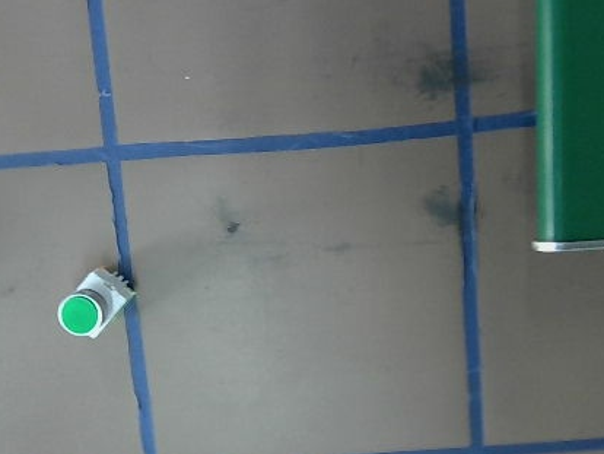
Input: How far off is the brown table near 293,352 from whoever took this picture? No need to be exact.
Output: 483 millimetres
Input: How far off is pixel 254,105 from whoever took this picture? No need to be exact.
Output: 462 millimetres
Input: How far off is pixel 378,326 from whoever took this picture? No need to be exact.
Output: 482 millimetres
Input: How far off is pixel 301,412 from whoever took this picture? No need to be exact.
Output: 488 millimetres
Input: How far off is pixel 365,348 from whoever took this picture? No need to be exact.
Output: 484 millimetres
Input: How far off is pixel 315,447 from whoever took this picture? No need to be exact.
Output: 492 millimetres
